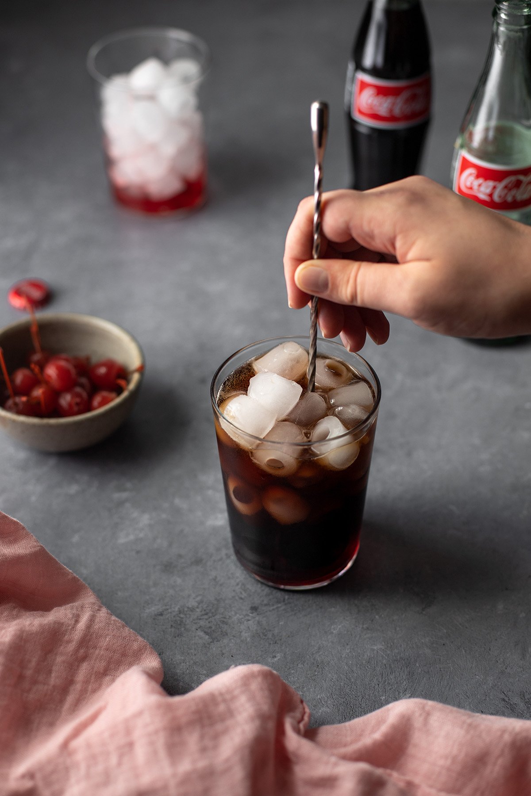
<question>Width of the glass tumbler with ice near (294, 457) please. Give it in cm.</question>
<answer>About 7.7 cm, judging by the image.</answer>
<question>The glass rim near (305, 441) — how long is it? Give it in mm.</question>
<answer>close to 85 mm</answer>
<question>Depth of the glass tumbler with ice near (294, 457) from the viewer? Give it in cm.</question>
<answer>Close to 62.2 cm.</answer>
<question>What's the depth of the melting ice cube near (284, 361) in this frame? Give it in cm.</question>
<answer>Close to 66.2 cm.</answer>
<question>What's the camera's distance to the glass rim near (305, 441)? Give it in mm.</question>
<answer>Roughly 627 mm from the viewpoint.</answer>
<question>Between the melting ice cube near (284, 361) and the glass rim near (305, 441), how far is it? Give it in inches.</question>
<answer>Close to 2.2 in.</answer>
